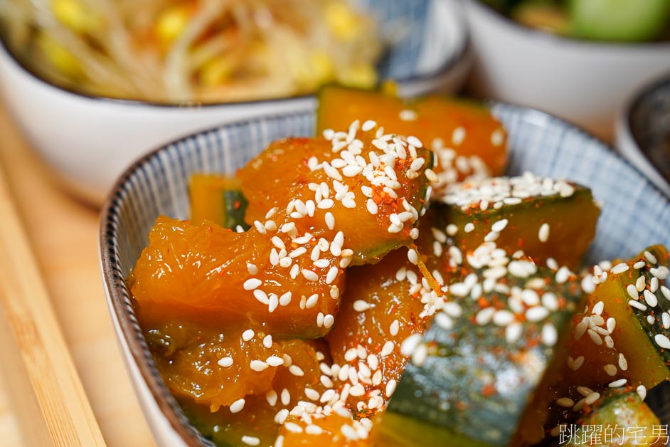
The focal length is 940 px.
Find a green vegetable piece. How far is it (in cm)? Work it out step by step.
Pixel: (523, 217)
Endpoints: (445, 207), (594, 225)
Size in pixels = sqrt((594 - 445)^2 + (225 - 207)^2) = 150 px
Actual size: about 2.8 cm
Depth = focal length * actual size / size in pixels = 940 * 2.8 / 150 = 17.5 cm
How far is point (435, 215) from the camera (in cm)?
17.7
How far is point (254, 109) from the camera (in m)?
0.217
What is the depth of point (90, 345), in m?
0.200
